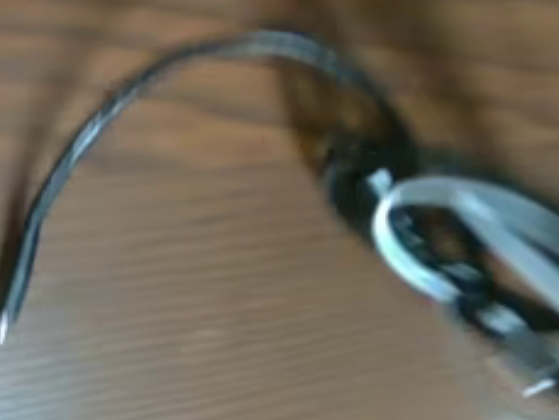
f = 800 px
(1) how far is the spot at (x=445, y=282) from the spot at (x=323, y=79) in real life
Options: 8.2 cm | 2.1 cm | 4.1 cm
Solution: 8.2 cm
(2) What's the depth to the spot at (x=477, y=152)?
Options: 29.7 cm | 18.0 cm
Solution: 29.7 cm
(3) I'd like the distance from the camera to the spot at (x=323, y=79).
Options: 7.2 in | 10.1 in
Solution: 10.1 in
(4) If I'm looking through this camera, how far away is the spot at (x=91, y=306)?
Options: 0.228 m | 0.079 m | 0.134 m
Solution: 0.228 m
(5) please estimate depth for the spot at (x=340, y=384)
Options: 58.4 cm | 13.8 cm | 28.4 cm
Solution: 28.4 cm
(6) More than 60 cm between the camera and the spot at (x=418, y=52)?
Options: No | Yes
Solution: No
